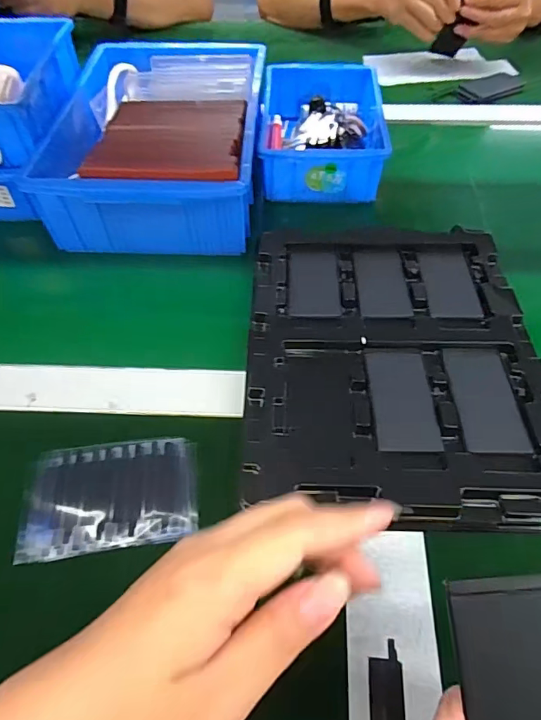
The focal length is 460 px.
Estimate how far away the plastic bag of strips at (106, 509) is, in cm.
31.4
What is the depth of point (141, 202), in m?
0.465
